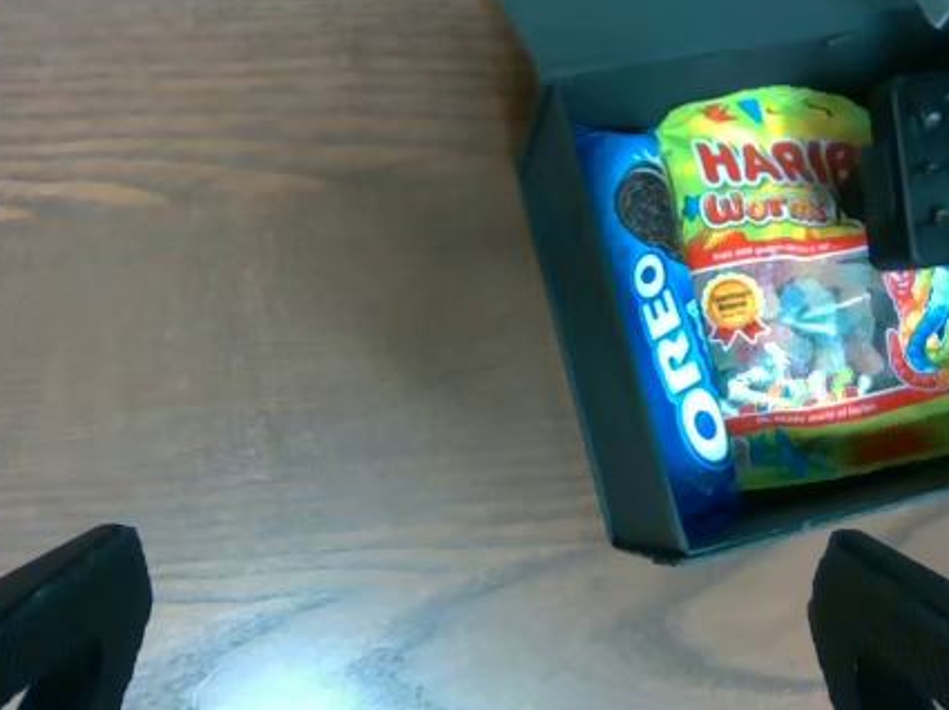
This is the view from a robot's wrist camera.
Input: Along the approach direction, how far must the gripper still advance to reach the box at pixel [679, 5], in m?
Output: 0.263 metres
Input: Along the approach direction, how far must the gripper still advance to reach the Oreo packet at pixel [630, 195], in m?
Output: 0.224 metres
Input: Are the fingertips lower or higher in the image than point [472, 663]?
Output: higher
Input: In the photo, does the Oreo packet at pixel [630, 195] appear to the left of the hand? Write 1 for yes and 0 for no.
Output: 0
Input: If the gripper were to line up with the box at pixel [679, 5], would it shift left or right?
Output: right
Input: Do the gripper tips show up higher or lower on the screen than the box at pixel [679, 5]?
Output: lower
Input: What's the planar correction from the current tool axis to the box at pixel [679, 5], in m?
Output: 0.088 metres right and 0.053 metres up
